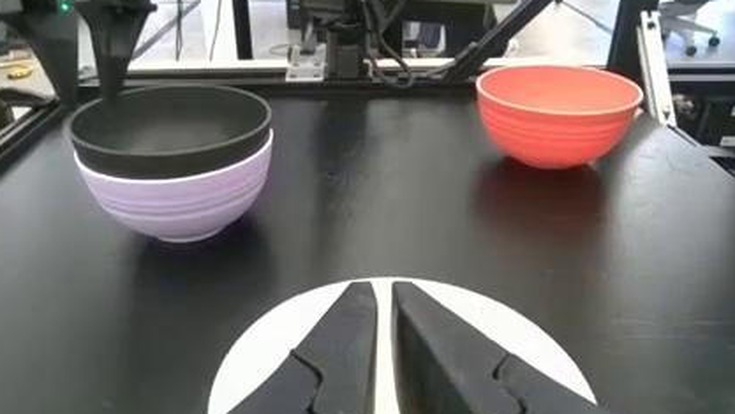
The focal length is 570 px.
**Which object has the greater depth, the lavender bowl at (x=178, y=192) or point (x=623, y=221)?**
It would be point (x=623, y=221).

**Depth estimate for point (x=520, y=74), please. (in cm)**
Point (x=520, y=74) sits about 61.1 cm away.

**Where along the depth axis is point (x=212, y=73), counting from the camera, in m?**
Looks like 0.793 m.

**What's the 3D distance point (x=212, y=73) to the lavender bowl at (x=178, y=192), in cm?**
roughly 44.7 cm

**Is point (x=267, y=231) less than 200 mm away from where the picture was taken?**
no

